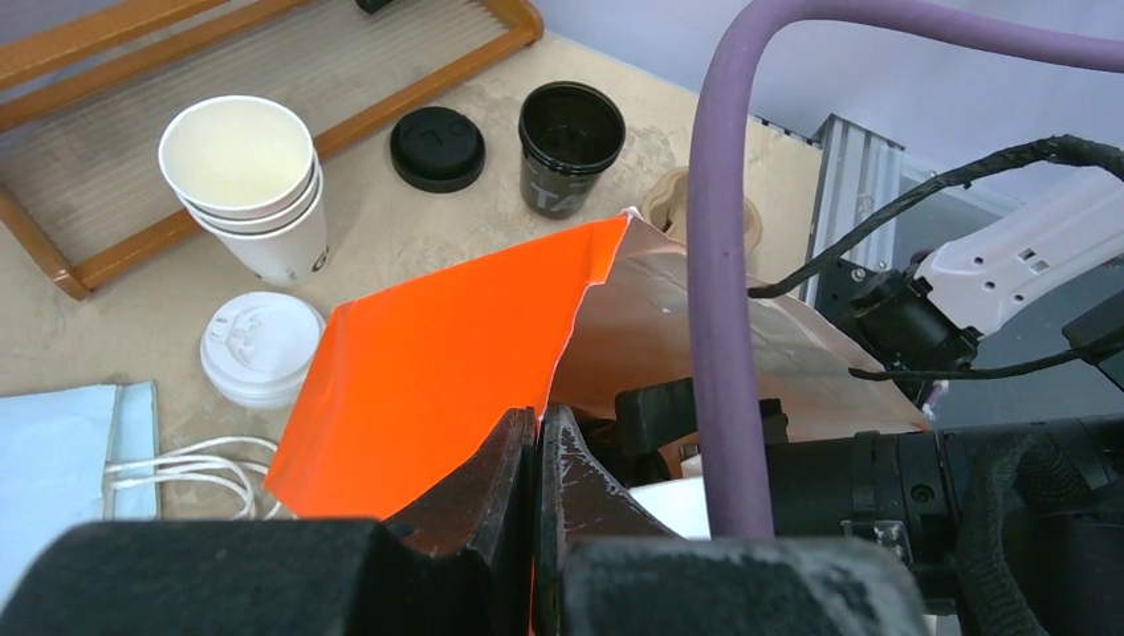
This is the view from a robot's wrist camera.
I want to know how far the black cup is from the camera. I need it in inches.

19.8 in

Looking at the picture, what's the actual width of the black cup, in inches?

3.2 in

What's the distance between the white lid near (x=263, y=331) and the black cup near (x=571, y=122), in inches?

12.1 in

